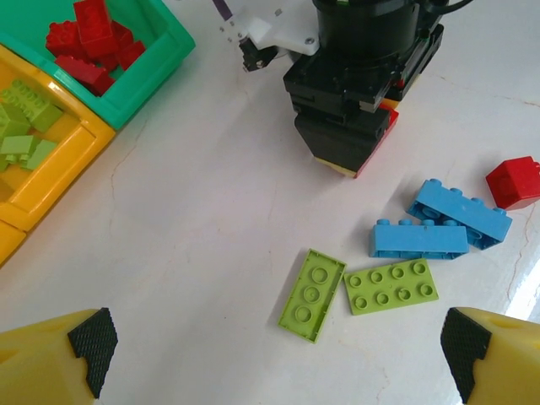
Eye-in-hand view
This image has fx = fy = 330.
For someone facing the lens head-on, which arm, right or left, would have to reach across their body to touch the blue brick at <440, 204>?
Right.

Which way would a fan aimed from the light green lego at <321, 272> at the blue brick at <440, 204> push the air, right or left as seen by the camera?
Right.

